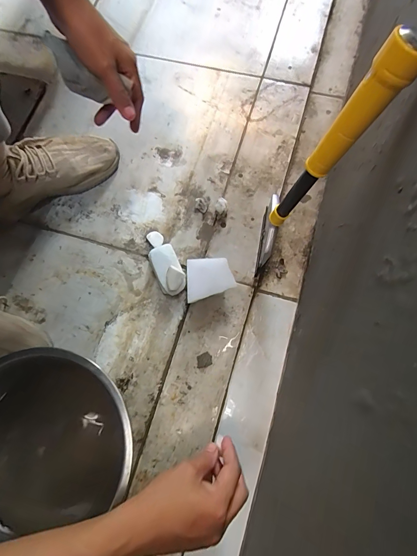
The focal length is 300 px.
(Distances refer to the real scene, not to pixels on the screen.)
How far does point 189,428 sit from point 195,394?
0.04m

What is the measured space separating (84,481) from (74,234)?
359 mm

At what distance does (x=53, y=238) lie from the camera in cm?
49.9

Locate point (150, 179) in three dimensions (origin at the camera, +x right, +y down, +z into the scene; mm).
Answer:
(-101, -170, 520)

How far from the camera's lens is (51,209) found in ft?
1.70

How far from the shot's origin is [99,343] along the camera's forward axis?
449 millimetres

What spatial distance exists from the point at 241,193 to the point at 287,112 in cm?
18.3

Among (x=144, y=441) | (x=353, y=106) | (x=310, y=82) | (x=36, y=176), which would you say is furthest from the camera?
(x=310, y=82)

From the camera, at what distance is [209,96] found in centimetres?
55.9

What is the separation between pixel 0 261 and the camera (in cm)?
48.9

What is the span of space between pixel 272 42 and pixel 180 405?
696 mm

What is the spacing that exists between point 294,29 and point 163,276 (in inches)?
22.40

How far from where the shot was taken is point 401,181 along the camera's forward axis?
215mm

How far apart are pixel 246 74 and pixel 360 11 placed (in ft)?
0.97

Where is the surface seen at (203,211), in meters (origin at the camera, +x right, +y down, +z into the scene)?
(-0.008, -0.109, 0.493)

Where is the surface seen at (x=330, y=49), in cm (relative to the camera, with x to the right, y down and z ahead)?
(24.4, -45.9, 60.5)

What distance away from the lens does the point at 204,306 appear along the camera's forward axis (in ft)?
1.50

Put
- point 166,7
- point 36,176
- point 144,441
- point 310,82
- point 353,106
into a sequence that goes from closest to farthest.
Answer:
point 353,106 < point 144,441 < point 36,176 < point 310,82 < point 166,7

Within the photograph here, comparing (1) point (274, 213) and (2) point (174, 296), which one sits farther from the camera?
(2) point (174, 296)

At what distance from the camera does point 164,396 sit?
1.389ft

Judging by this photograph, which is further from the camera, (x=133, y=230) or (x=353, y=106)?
(x=133, y=230)

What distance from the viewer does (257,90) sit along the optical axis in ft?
1.85

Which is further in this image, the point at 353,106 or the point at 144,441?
the point at 144,441
